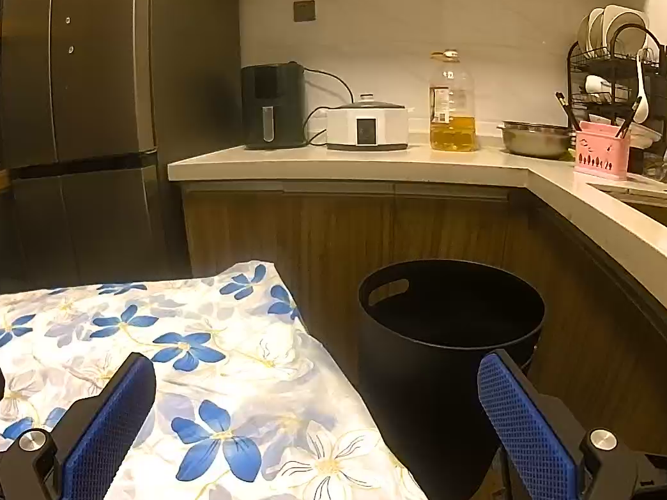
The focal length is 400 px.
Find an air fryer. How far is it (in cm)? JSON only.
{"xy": [273, 106], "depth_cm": 125.1}
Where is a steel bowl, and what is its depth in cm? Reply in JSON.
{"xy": [535, 138], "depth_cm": 110.4}
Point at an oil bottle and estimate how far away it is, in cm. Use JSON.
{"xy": [453, 103], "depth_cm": 116.0}
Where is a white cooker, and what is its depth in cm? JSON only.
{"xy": [367, 127], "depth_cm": 115.2}
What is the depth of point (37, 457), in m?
0.060
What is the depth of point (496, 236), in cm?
94.1
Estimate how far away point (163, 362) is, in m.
0.430
